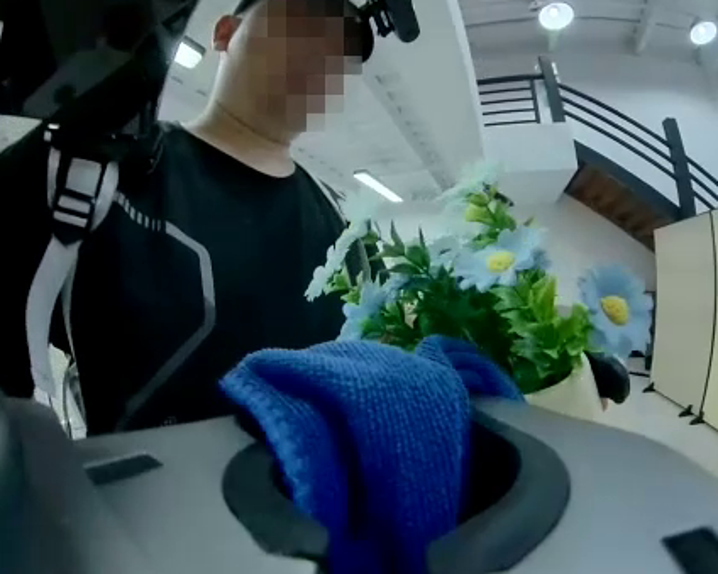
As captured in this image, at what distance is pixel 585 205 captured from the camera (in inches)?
116.39

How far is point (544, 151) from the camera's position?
2.171m

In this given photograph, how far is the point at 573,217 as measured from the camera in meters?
3.078

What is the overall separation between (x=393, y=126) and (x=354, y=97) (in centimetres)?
55.3

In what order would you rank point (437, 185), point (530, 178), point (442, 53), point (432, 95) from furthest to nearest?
point (437, 185) > point (530, 178) > point (432, 95) > point (442, 53)

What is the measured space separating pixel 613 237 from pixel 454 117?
3.451 metres

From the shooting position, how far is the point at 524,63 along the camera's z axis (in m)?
3.079

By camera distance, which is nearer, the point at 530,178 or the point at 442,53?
the point at 442,53

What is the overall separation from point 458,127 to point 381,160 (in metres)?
1.619

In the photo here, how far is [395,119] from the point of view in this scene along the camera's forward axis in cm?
220.5

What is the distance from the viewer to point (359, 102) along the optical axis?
2.024m

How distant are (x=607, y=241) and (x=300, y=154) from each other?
16.067ft

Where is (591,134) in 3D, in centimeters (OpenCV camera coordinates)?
(338.5, -223.3, 242.3)

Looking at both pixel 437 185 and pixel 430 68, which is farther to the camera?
pixel 437 185

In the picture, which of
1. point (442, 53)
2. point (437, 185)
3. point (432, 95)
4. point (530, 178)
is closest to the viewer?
point (442, 53)

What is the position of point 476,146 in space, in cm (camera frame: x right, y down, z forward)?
(109.2, -134.0, 204.1)

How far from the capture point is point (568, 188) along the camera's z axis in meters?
2.930

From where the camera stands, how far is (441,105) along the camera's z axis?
1553 mm

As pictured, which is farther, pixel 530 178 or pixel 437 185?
pixel 437 185

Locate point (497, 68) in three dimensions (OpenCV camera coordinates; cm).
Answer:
(247.9, -414.1, 336.6)

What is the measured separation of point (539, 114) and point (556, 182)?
900mm

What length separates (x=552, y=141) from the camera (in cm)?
210.6

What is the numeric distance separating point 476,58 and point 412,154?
328.1 centimetres
